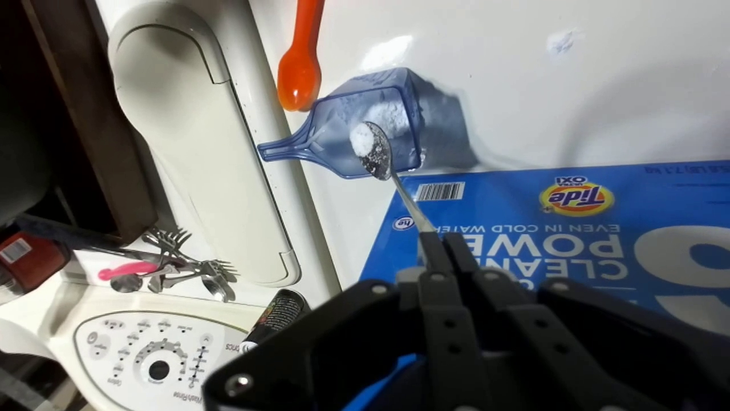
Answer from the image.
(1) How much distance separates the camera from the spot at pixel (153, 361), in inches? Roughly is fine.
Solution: roughly 23 in
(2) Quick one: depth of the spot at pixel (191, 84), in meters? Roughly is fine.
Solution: roughly 0.38 m
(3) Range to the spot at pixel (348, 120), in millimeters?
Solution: roughly 304 mm
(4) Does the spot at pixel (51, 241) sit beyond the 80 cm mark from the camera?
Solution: no
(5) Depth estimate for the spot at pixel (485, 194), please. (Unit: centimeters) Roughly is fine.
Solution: roughly 34 cm
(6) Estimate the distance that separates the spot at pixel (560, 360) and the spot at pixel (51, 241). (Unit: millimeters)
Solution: roughly 717 mm
